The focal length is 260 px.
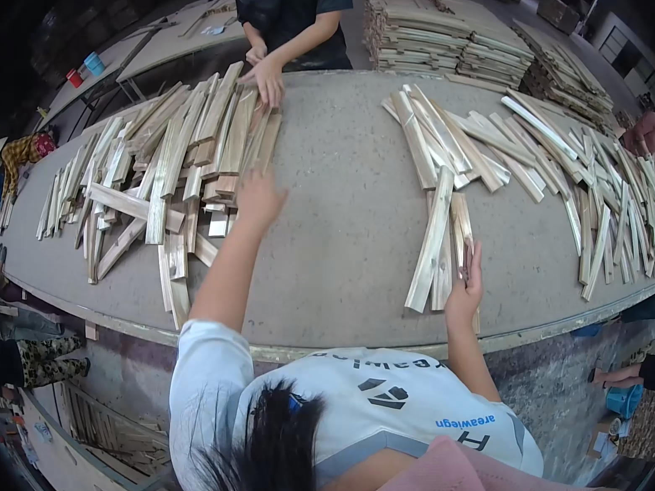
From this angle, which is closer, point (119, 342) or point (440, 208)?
point (440, 208)

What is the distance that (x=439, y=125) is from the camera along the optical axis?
2.162 ft

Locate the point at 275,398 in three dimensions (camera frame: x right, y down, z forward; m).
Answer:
(-0.052, 0.151, 0.219)

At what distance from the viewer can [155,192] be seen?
0.548m

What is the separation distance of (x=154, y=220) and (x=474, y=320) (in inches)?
32.47

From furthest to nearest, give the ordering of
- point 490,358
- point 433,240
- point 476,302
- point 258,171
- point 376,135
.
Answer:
point 490,358 → point 376,135 → point 433,240 → point 258,171 → point 476,302

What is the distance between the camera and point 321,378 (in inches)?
10.68

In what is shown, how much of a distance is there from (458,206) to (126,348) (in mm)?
2289

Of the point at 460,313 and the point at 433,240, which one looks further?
the point at 433,240

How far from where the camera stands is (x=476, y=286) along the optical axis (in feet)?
1.245

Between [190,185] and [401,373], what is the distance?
23.40 inches

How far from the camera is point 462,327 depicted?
1.232 feet

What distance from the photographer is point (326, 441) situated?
174mm

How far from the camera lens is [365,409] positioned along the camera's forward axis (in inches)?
8.77

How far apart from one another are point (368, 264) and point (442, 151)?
1.278 ft

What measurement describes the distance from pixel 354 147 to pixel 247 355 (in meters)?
0.609

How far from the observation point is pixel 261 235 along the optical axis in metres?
0.440

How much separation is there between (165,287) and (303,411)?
0.544m

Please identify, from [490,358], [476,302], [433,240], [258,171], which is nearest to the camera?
[476,302]

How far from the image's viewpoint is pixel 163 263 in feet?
1.891

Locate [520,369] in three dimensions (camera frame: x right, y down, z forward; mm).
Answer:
(1335, 873, 1257)

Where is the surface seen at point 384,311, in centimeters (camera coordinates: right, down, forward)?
(13.1, 15.0, 56.7)

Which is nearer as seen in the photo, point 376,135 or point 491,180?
point 491,180
